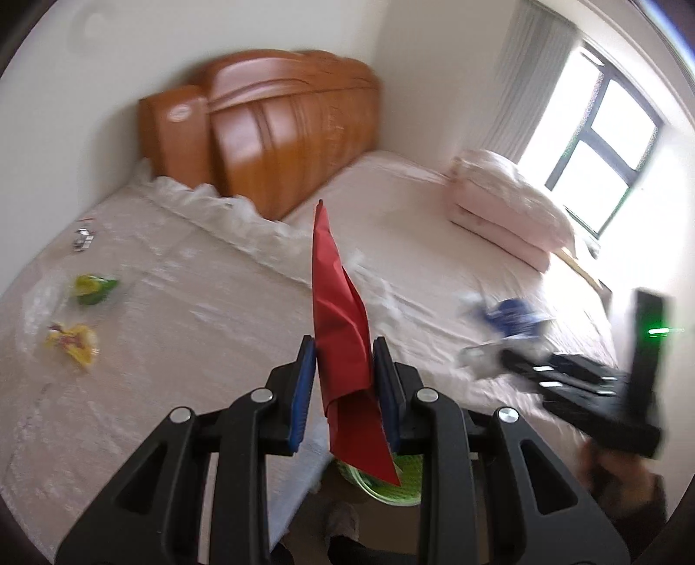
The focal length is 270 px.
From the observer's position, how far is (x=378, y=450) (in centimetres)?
10.2

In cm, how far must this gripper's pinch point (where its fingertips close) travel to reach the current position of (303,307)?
20.1

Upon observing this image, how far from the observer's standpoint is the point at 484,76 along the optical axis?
108.9 cm

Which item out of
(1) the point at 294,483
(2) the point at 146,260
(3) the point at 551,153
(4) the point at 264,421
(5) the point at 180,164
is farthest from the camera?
(3) the point at 551,153

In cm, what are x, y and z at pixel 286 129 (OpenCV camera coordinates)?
(-17.4, -46.9, 71.1)

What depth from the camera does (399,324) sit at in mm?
737

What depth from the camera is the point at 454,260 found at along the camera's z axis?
1.006 meters

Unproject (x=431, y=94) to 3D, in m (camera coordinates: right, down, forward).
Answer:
(0.560, -1.186, 1.306)

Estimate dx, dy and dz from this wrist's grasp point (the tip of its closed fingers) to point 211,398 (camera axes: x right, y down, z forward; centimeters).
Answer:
(-13.2, 8.1, 9.7)

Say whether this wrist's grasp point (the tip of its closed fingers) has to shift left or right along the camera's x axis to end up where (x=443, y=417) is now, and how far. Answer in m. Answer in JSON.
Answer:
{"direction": "right", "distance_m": 0.028}

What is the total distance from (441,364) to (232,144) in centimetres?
78.4

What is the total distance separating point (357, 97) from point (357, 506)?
1.815 meters

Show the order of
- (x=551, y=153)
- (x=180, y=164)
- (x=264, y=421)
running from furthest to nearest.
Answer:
(x=551, y=153)
(x=180, y=164)
(x=264, y=421)

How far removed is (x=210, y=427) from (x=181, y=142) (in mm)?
581

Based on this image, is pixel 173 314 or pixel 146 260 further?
pixel 146 260

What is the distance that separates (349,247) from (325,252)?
0.766 meters

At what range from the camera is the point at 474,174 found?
40.24 inches

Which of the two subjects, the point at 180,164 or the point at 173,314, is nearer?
the point at 173,314

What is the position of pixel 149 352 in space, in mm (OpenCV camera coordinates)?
(-218, 78, 237)

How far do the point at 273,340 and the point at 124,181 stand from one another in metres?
0.523

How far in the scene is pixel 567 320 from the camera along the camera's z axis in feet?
3.158

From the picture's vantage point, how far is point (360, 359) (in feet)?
0.357

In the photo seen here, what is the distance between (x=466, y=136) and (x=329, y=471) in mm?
1928

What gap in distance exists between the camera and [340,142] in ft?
3.538

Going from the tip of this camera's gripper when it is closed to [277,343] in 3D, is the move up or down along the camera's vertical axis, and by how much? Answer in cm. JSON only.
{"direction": "down", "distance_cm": 3.2}

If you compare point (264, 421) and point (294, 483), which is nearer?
point (264, 421)

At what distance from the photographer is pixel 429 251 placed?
3.292 ft
